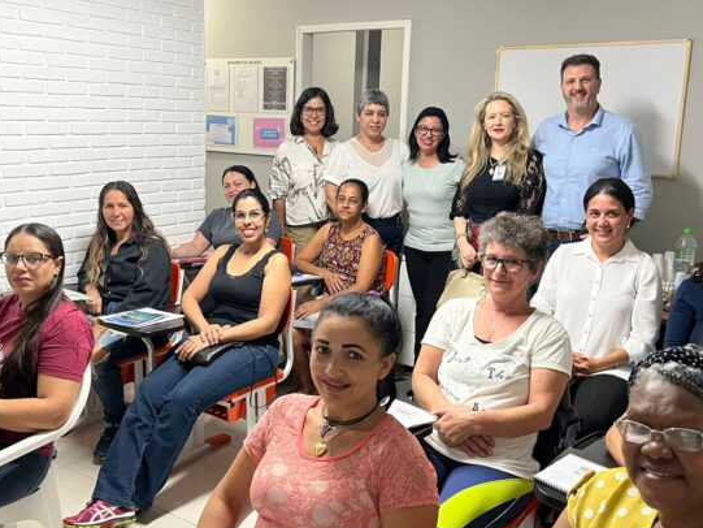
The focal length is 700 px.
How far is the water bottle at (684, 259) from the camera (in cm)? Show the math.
Opposite edges: (684, 228), (678, 287)
Real size ≈ 30.8 cm
Size in the image = √((684 - 678)² + (287 - 228)²) = 59 px
Distance from the camera = focal length · real size / size in the image = 700 · 30.8 / 59 = 365.4 cm
